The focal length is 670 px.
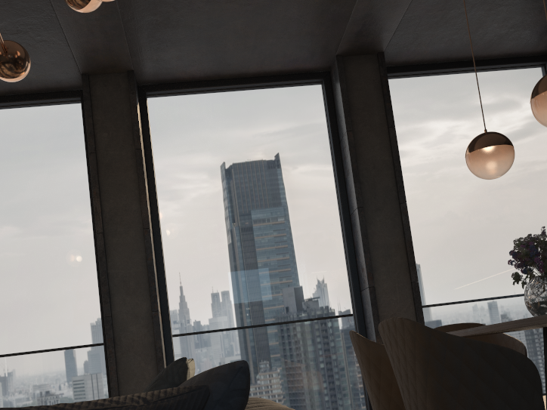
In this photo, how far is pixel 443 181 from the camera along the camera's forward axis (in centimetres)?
544

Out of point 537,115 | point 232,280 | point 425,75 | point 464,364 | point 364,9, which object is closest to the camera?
point 464,364

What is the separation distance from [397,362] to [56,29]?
320 cm

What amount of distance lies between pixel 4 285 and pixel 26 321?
31cm

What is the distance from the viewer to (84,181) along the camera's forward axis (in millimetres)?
5157

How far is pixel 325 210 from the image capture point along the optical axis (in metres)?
5.29

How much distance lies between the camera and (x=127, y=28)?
178 inches

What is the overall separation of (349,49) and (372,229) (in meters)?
1.37

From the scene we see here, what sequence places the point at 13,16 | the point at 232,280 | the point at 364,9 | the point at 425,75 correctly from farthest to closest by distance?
1. the point at 425,75
2. the point at 232,280
3. the point at 364,9
4. the point at 13,16

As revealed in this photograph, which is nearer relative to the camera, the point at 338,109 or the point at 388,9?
the point at 388,9

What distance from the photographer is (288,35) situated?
4896 mm

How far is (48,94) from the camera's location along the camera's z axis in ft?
17.3

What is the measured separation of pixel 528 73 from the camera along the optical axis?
18.9ft

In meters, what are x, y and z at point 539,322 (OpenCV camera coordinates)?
(0.90, 0.39, 2.22)

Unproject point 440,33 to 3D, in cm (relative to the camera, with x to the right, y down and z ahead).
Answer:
(124, -126, 517)

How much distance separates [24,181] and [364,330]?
9.26 feet

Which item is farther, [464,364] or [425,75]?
[425,75]

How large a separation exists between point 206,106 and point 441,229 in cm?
211

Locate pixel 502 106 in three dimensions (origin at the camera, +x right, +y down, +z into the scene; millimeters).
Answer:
(1888, -807, 5659)

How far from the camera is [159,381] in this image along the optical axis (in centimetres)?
213

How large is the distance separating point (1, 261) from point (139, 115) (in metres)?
1.50

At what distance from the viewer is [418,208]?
537 cm

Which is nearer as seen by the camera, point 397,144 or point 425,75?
point 397,144
